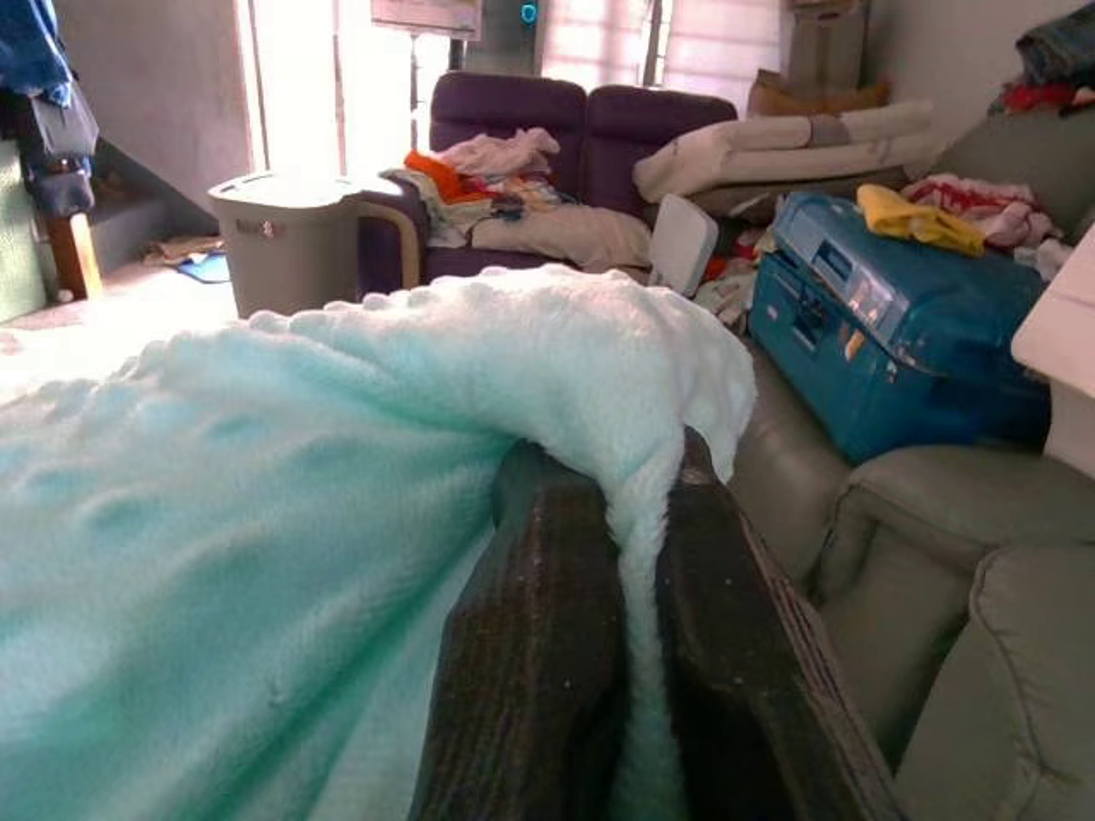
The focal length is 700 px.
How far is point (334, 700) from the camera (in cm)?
7.9
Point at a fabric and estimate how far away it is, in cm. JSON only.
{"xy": [892, 214], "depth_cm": 111.2}
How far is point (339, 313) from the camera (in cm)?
13.0
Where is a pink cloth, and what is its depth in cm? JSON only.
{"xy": [1010, 214], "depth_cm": 131.4}
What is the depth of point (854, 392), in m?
1.025
